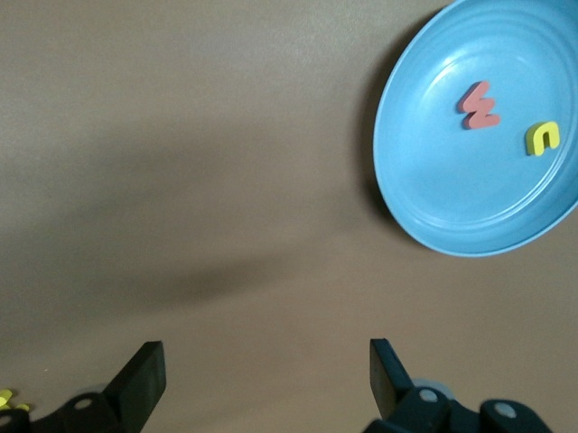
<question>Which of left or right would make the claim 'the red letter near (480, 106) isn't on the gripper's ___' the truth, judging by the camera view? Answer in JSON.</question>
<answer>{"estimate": "left"}</answer>
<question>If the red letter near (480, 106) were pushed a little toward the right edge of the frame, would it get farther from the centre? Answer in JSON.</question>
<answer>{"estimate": "yes"}</answer>
